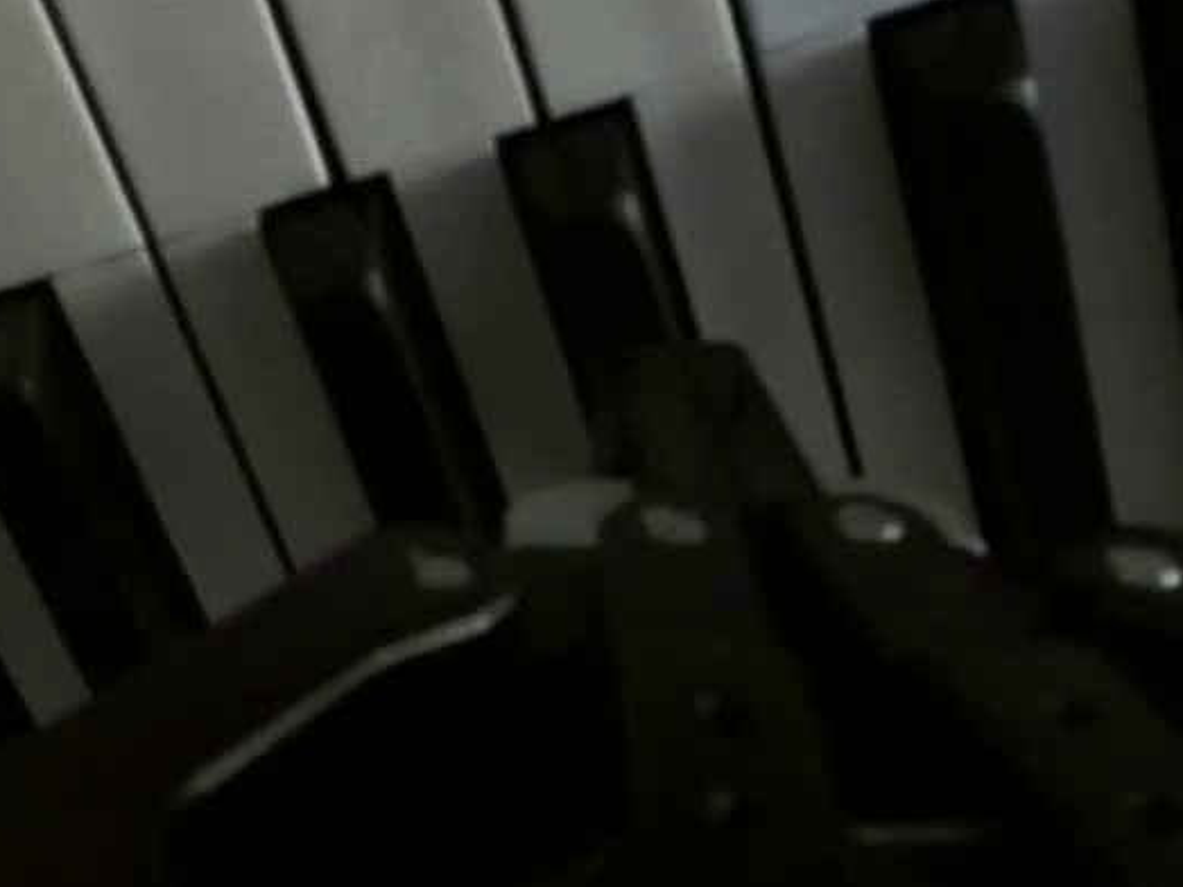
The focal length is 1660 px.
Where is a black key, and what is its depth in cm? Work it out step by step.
Pixel: (602, 211)
Edges: (538, 282), (667, 246)
Size in pixels = √((667 - 538)² + (282 - 246)²) = 134 px
Physical size ≈ 1.4 cm
Depth = focal length × physical size / size in pixels = 1660 × 1.4 / 134 = 17.3 cm
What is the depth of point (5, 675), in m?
0.21
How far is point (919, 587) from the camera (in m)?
0.12
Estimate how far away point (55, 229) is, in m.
0.19
